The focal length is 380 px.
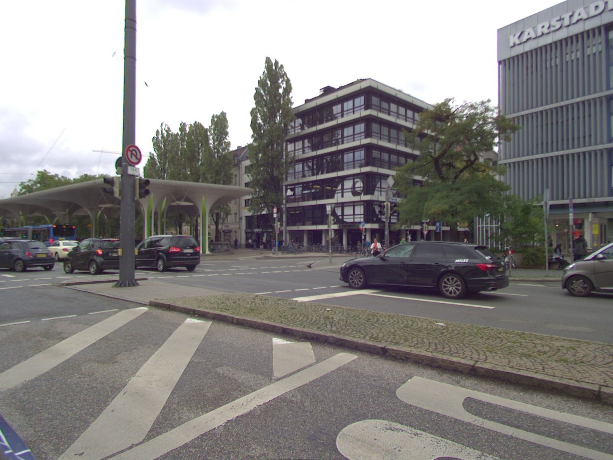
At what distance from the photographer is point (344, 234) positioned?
5369 cm

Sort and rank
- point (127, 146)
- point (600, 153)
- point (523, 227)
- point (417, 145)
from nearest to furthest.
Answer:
point (127, 146) < point (523, 227) < point (417, 145) < point (600, 153)

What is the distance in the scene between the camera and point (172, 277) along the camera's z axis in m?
15.3

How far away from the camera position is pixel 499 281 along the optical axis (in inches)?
354

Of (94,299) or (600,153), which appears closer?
(94,299)

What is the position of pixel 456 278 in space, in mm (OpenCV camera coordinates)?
(3709, 1161, 9596)

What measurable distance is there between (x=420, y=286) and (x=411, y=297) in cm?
42

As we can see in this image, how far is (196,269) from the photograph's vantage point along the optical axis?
18463 mm

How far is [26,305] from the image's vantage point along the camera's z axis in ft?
26.9

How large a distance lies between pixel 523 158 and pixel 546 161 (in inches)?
69.4

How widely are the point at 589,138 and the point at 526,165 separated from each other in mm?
4723

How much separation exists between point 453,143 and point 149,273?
52.3 ft

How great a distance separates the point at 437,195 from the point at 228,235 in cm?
6209

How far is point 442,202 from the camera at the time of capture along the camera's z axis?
19187mm

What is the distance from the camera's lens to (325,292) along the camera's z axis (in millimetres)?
10617

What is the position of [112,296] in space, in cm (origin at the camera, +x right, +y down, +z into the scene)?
(-469, 156, 907)

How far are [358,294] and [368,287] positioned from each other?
1634 mm

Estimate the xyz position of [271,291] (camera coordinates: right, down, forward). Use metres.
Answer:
(-1.00, 1.66, 10.70)

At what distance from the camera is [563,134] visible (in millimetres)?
32655

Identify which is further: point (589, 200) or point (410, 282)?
point (589, 200)

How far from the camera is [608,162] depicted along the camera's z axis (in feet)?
99.3

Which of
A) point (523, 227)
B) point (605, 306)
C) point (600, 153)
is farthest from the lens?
point (600, 153)

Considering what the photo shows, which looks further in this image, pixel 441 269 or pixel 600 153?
pixel 600 153
